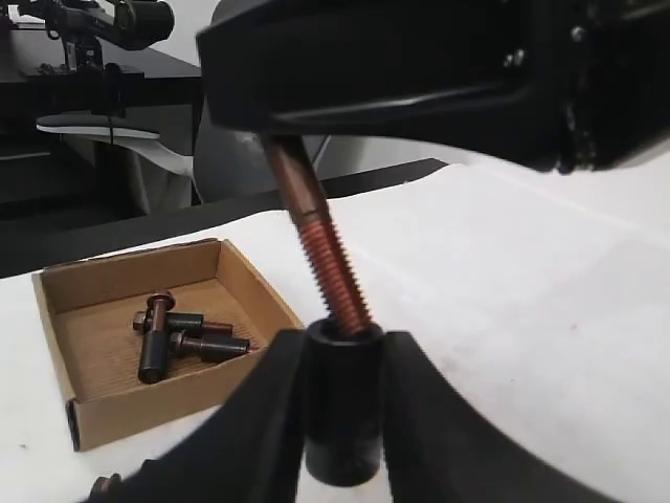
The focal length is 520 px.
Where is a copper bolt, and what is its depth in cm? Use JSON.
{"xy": [327, 275], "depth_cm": 11.1}
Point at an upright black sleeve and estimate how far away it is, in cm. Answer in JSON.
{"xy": [340, 445], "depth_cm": 10.8}
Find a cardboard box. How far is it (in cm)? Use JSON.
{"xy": [56, 288], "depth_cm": 41.4}
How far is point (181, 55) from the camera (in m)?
1.577
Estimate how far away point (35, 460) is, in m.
0.301
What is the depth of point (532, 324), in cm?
47.8
